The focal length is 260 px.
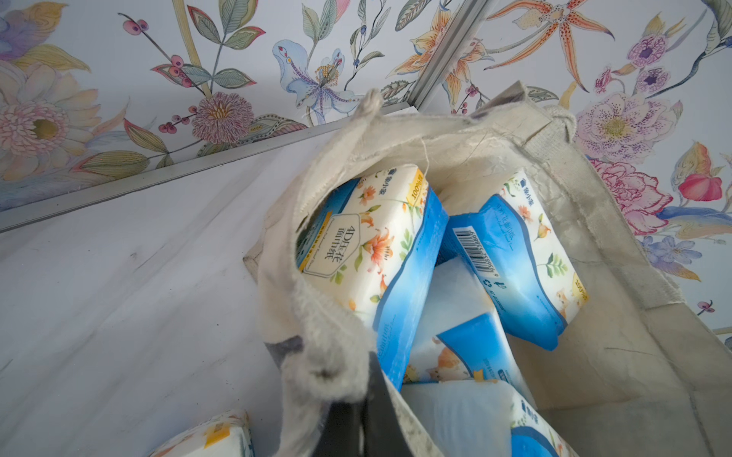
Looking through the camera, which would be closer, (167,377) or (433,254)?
(433,254)

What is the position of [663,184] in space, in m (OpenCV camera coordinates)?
(0.483, -0.057, 0.411)

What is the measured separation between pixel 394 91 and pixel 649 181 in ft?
1.610

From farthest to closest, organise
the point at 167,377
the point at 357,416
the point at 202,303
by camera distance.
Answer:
the point at 202,303 > the point at 167,377 > the point at 357,416

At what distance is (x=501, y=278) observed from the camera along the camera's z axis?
198mm

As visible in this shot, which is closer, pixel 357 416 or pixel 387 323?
pixel 357 416

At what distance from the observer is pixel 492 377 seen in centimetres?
18.0

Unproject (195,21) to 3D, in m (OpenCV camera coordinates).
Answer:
(-0.173, -0.196, 0.266)

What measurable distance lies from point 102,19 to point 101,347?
0.937ft

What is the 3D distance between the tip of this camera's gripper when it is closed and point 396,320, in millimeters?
34

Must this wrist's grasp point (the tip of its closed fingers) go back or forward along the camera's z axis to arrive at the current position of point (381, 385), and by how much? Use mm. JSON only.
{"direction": "back", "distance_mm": 18}

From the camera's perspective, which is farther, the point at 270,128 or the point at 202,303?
the point at 270,128

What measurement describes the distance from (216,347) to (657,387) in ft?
1.333

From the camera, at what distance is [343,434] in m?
0.061

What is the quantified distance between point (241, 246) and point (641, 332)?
1.368 feet

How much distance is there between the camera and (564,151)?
21.3cm

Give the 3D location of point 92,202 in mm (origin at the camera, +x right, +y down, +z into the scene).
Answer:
(-322, -23, 306)

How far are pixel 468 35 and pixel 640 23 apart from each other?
0.258m

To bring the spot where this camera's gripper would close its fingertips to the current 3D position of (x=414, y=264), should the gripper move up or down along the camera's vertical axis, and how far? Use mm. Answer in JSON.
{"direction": "up", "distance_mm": 29}

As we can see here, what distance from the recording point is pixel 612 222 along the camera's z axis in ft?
0.720

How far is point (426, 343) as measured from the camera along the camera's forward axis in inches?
7.41

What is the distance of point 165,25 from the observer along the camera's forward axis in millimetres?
254

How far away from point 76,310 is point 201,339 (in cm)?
11.9

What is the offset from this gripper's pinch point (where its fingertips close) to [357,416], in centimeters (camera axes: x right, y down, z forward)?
(-0.1, -0.3, -2.8)

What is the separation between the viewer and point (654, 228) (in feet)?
1.437

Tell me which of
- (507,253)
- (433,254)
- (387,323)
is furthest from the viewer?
(507,253)

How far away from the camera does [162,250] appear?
1.012ft
